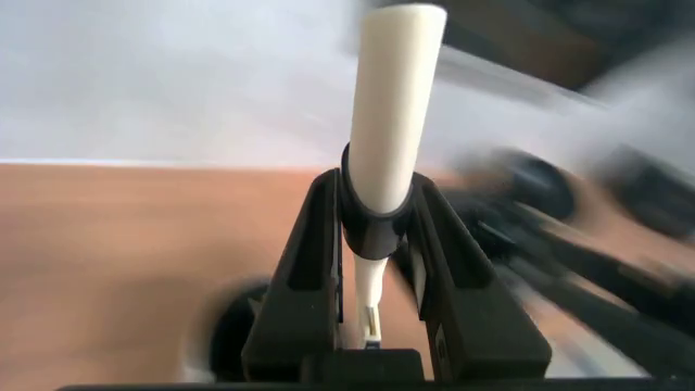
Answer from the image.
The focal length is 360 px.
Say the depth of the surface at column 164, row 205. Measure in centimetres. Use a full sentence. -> Measured from the camera, the surface at column 164, row 205 is 57.2 cm away.
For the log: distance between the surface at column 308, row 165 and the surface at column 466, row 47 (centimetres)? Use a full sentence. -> The surface at column 308, row 165 and the surface at column 466, row 47 sit about 43.9 cm from each other.
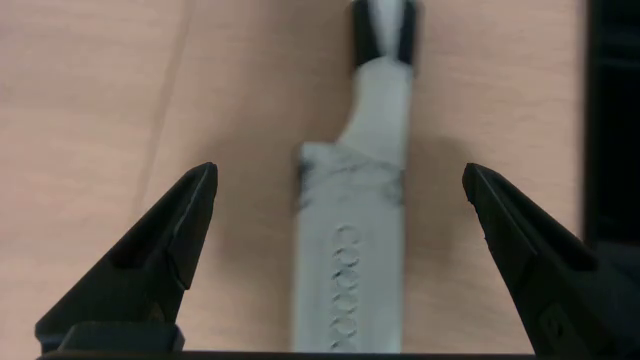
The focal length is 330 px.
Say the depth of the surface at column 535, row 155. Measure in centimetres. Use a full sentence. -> Measured from the camera, the surface at column 535, row 155 is 15.2 cm away.
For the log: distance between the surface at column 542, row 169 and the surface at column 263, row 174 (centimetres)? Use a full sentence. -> The surface at column 542, row 169 and the surface at column 263, row 174 sit about 13.0 cm from each other.
